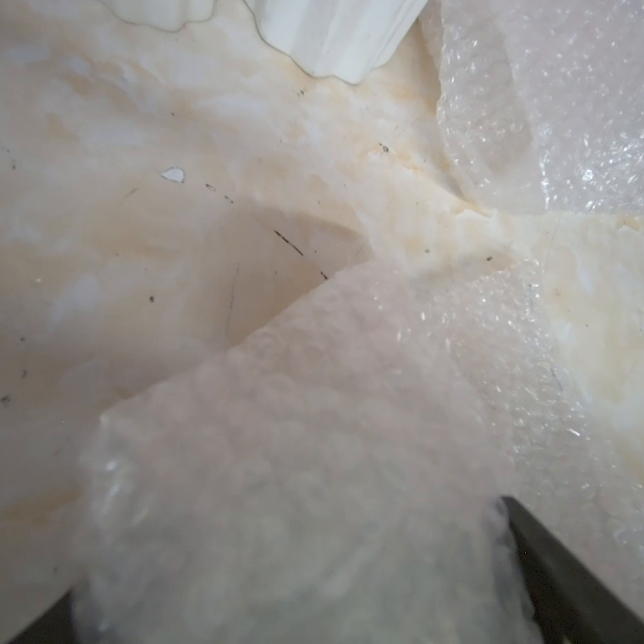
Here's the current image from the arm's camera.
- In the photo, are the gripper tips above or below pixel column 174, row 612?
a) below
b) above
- b
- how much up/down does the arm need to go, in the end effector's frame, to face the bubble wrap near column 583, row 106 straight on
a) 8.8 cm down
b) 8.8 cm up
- b
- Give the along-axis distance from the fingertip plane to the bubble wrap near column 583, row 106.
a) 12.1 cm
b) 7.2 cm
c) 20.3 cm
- a
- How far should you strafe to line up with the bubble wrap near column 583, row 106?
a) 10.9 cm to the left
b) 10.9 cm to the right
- b
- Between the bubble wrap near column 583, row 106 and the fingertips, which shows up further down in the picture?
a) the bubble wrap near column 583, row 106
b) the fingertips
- b
